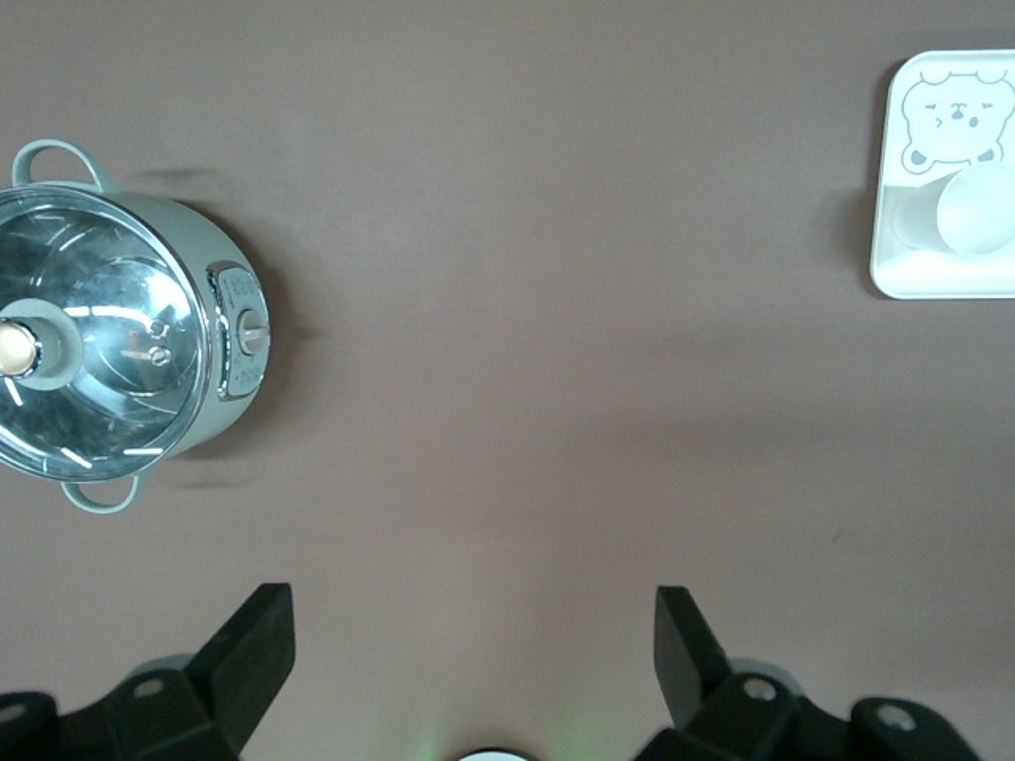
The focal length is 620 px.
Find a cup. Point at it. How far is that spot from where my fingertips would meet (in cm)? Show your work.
Where the fingertips would meet: pixel (473, 619), depth ≈ 16.4 cm
Cup: pixel (960, 213), depth ≈ 51.0 cm
Forward = object depth - fingertip depth = 51.0 - 16.4 = 34.6 cm
Right of the fingertips ≈ 38.5 cm
Down from the fingertips ≈ -20.8 cm
Total distance = sqrt(forward^2 + right^2 + down^2) = sqrt(34.6^2 + 38.5^2 + (-20.8)^2) = 55.8 cm
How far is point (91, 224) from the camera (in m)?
0.517
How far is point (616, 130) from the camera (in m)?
0.578
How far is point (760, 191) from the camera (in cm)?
58.5
